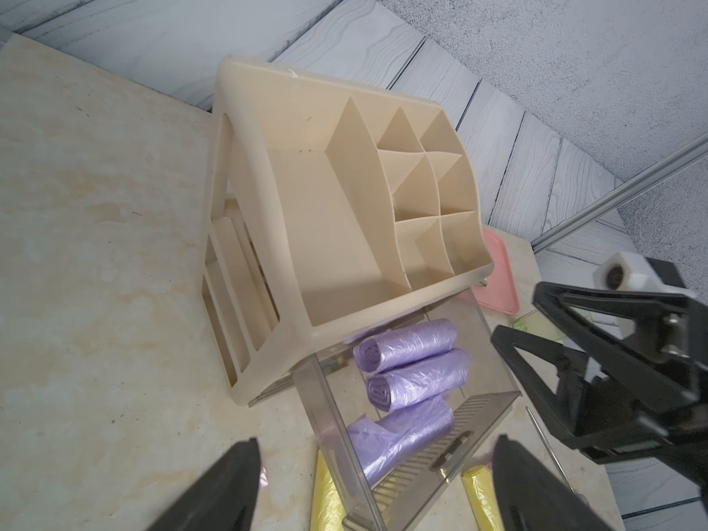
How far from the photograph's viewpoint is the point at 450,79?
51.8cm

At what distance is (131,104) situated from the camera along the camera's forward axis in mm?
459

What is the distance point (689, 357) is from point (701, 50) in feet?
2.14

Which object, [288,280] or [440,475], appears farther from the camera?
[440,475]

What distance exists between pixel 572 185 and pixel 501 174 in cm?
19.6

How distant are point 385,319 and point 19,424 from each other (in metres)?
0.34

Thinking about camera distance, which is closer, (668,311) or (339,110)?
(668,311)

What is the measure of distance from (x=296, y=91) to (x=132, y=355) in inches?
12.16

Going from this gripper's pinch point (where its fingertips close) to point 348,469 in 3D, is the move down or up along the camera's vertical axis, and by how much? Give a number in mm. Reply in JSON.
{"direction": "down", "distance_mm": 76}

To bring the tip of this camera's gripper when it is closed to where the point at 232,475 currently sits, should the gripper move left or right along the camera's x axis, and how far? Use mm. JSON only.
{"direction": "left", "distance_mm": 36}

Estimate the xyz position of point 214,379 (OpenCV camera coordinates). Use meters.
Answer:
(-0.163, 0.127, 0.353)

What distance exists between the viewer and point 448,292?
233mm

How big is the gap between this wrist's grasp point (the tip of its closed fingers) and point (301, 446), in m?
0.32

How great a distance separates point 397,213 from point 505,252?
0.61 m

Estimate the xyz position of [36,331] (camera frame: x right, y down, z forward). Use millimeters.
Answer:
(-311, 61, 305)

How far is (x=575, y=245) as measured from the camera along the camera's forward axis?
2.599 feet

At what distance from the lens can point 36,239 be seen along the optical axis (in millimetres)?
339

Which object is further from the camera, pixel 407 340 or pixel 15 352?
pixel 15 352

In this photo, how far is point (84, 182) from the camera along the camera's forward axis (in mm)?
385

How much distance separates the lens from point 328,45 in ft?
1.54

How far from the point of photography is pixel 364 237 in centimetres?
24.3

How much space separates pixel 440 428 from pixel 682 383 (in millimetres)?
157

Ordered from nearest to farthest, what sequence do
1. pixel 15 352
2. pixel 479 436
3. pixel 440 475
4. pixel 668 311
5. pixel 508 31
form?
pixel 668 311 → pixel 440 475 → pixel 479 436 → pixel 15 352 → pixel 508 31

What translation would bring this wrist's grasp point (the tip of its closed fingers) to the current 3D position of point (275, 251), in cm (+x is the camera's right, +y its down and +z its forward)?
(-4.7, -6.2, 7.3)

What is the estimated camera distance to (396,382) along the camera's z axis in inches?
8.88

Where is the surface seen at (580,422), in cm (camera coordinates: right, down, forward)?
(14.9, 9.6, 18.3)

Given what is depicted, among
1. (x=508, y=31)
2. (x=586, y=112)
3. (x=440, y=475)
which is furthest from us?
(x=586, y=112)
